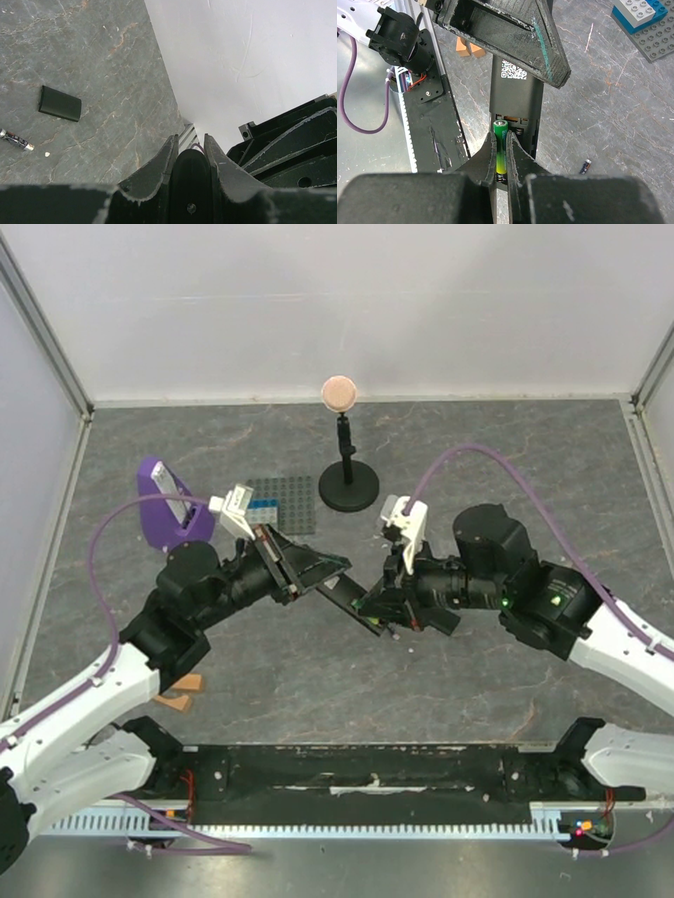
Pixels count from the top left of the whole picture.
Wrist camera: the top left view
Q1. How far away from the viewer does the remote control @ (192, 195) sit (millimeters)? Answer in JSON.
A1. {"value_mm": 89}

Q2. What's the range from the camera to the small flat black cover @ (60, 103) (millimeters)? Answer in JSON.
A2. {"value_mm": 361}

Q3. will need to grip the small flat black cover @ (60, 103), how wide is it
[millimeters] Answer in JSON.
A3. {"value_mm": 39}

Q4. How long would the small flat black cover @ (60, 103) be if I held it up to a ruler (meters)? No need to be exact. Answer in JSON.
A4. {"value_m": 0.07}

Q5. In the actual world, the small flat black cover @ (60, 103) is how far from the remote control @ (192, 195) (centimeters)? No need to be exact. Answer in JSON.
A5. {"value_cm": 34}

